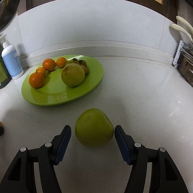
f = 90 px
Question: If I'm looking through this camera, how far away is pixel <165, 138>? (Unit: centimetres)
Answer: 11.7

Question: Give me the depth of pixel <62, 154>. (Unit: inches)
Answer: 2.9

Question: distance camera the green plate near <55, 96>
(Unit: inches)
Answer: 6.5

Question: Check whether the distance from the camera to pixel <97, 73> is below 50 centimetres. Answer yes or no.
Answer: Yes

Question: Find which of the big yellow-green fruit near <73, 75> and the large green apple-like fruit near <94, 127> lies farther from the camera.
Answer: big yellow-green fruit

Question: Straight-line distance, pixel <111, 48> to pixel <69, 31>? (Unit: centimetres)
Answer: 16.5

